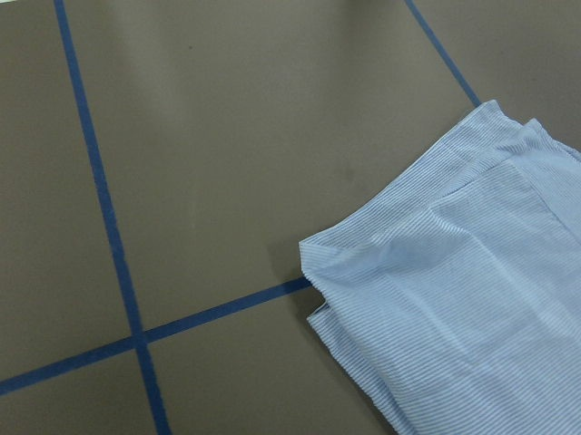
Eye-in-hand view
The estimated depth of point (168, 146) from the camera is 40.2 cm.
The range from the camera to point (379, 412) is 32.2 cm.
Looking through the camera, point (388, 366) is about 33.1 cm away.
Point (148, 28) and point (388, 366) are 42.0 cm apart.
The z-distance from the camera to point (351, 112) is 44.2 cm.
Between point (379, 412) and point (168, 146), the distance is 29.6 cm.
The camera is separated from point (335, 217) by 38.9 cm.
